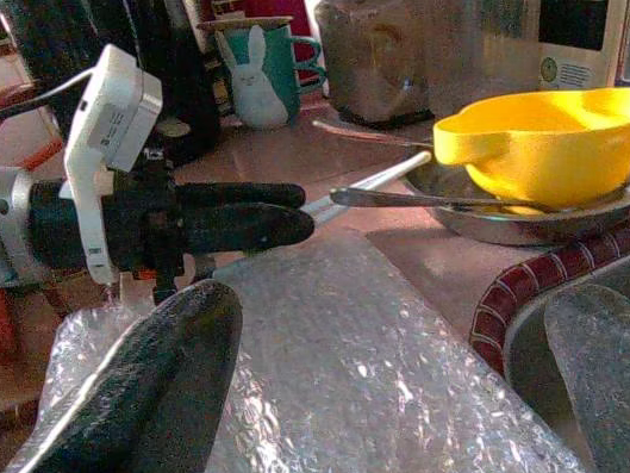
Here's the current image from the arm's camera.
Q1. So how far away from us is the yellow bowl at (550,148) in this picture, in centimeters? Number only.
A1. 24.9

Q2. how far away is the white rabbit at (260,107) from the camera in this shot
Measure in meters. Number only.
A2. 0.508

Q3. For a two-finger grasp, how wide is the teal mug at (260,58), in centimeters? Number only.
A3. 9.3

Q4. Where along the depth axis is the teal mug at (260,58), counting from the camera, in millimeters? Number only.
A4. 476

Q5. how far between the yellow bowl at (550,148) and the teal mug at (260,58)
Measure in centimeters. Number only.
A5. 33.7

